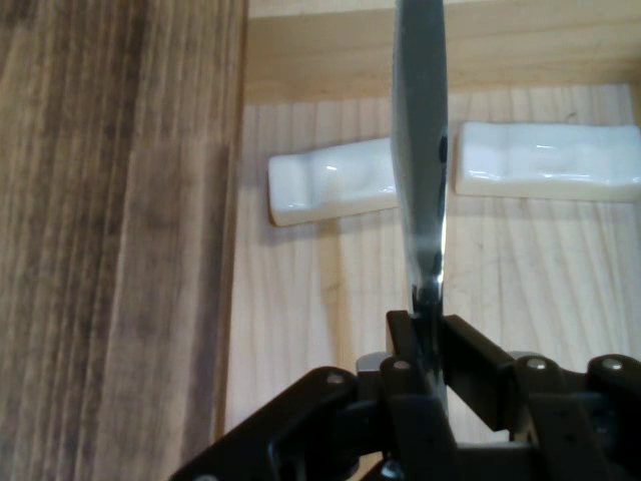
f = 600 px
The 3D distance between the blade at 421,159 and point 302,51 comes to 22.4 cm.
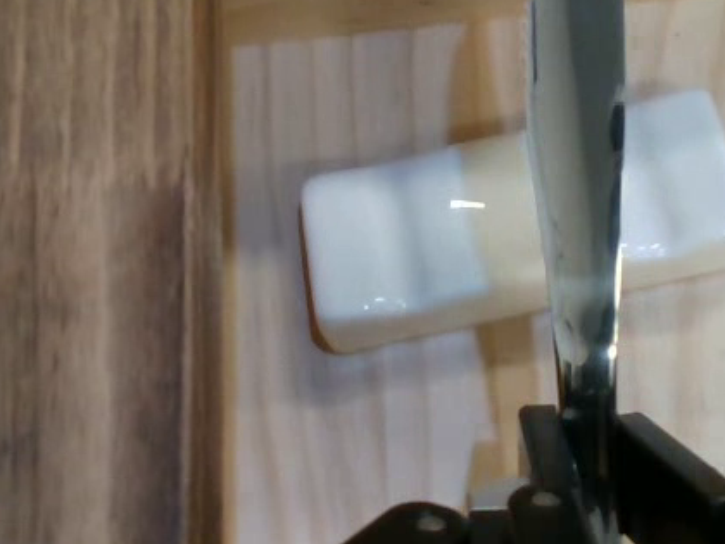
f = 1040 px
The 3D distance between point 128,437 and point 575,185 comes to 8.0 cm.
